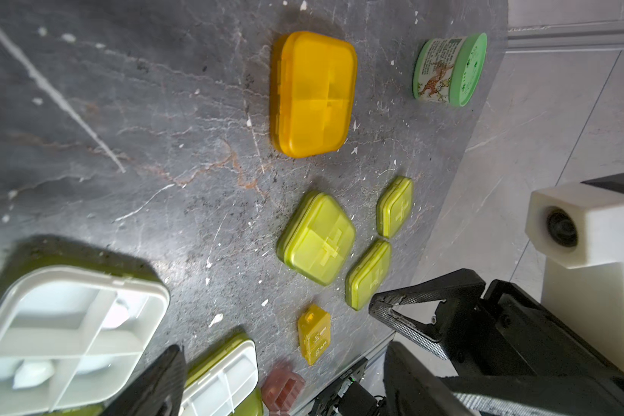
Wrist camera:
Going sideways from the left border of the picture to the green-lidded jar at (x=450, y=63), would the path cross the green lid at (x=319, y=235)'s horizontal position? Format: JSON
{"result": "yes"}

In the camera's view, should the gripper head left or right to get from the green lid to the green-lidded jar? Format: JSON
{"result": "right"}

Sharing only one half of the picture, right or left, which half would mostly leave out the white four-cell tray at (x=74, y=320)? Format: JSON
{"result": "right"}

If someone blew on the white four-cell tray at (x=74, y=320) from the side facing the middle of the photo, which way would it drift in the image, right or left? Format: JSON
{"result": "left"}

